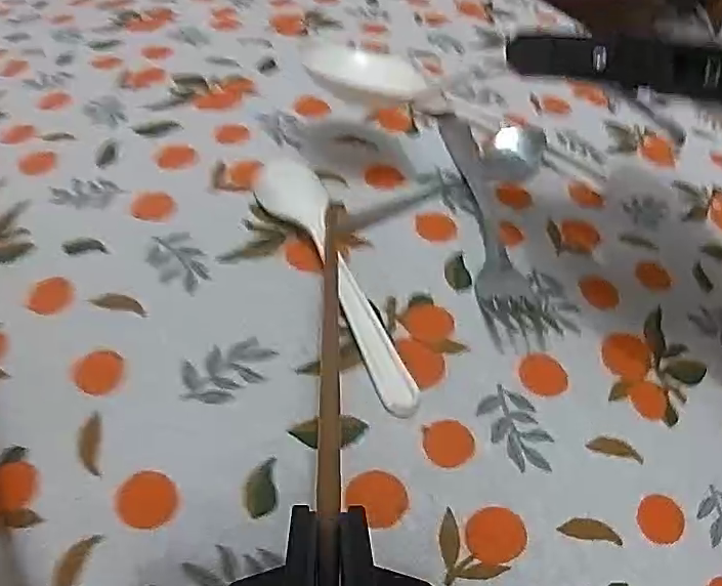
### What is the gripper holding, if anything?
It is holding a thin brown stick upright in its black jaws.

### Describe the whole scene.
A black gripper reaches over a white cloth printed with orange fruit and leaves. Several pieces of cutlery lie on the cloth, including a white spoon and a metal fork. Some of the view is a little blurry, and a black object sticks in from the upper right.

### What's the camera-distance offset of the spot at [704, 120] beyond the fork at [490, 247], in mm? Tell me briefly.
Close to 142 millimeters.

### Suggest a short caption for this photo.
Cutlery on an orange-print tablecloth

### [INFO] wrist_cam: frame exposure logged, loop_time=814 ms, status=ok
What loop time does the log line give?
The log line gives a loop time of 814 ms.

